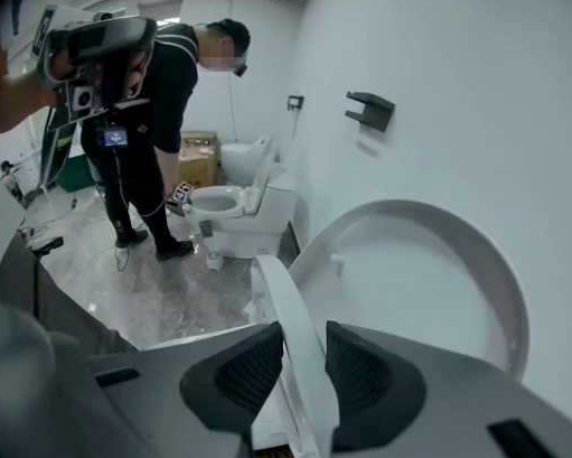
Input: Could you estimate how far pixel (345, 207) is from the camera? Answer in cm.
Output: 68.6 centimeters
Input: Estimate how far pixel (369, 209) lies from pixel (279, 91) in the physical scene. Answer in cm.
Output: 232.8 centimeters
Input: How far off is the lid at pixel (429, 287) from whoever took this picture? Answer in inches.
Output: 5.4 inches
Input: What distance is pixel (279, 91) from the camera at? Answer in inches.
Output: 70.8 inches
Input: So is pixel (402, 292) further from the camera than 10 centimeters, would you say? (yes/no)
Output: yes
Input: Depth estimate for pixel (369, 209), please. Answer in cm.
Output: 20.4 centimeters
